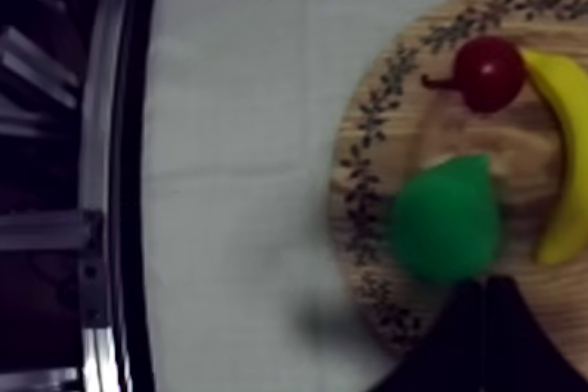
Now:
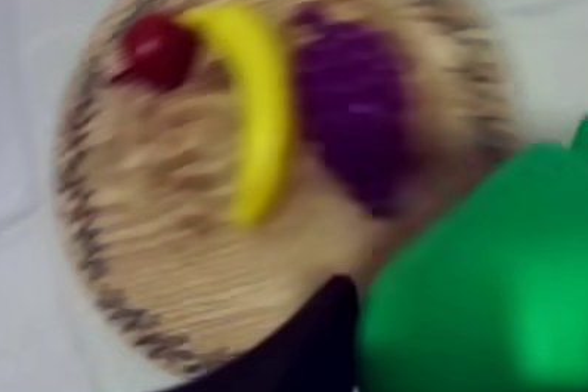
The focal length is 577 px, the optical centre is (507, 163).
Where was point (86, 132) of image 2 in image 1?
[385, 118]
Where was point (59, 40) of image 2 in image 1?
[366, 18]
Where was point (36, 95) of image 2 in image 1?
[325, 60]
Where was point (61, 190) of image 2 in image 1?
[345, 163]
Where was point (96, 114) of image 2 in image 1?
[398, 105]
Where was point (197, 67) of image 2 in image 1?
[513, 101]
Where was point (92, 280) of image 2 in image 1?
[358, 264]
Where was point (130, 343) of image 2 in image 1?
[373, 336]
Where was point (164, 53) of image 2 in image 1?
[509, 81]
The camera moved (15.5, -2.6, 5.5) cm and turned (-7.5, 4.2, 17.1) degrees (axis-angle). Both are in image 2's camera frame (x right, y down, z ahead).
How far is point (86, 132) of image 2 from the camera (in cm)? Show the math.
Match in image 1: (385, 118)
Lens distortion: too large to triangulate
Depth ~ 29.7 cm
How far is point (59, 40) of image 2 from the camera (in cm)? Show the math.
Match in image 1: (366, 18)
Lens distortion: too large to triangulate
Depth ~ 30.4 cm
